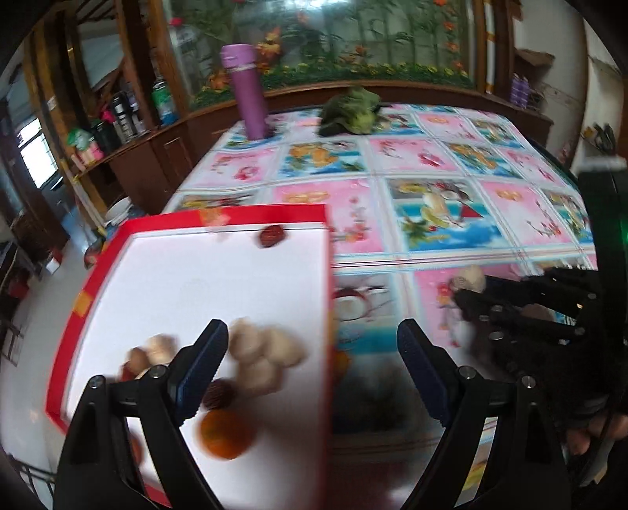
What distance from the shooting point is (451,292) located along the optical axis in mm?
172

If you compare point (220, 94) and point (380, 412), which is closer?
point (380, 412)

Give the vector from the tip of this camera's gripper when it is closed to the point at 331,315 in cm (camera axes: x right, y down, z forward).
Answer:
(1.2, 0.0, 1.6)

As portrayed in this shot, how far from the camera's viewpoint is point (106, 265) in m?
0.208

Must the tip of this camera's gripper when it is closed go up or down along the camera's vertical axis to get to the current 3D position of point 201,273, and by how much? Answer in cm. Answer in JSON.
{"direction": "up", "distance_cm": 2.1}

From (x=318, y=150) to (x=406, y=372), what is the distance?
1.131 ft

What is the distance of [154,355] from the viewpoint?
135 mm

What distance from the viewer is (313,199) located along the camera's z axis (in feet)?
0.908

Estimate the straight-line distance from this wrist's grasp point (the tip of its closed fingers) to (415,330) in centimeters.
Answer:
5.8

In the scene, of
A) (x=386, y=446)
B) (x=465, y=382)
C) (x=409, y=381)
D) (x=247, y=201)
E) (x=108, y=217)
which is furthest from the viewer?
(x=108, y=217)

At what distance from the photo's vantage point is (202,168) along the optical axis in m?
0.370

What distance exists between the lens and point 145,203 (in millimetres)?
1319

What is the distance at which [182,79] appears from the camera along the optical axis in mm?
936

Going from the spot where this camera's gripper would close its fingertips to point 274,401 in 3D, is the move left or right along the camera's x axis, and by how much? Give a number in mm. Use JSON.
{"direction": "left", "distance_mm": 23}

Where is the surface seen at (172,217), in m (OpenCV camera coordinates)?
(-0.157, -0.047, 0.238)

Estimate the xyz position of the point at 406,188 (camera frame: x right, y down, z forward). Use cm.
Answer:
(11.6, -8.5, 27.0)

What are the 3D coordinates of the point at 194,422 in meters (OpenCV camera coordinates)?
(-0.077, 0.109, 0.119)

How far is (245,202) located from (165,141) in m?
1.233

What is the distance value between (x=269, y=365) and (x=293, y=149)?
360 millimetres

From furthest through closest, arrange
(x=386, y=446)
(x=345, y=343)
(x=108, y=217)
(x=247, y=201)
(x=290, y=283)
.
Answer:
(x=108, y=217)
(x=247, y=201)
(x=290, y=283)
(x=345, y=343)
(x=386, y=446)

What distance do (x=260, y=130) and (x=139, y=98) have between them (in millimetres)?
1222

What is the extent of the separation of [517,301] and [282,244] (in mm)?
208

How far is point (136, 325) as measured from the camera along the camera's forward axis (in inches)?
6.80

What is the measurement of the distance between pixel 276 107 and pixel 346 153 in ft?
3.238

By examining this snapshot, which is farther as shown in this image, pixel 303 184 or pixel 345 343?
pixel 303 184

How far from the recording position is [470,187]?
0.856 feet

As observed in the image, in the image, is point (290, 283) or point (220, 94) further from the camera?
point (220, 94)
